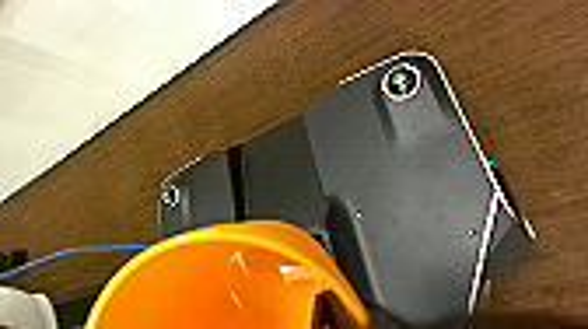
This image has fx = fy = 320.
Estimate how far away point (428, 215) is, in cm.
42.0
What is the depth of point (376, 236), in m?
0.45
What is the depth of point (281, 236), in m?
0.12
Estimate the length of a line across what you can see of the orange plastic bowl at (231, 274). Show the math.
Actual size ≈ 8.3 cm
Endpoints: (117, 274), (341, 274)
Size in pixels = 341 - 117 = 224 px
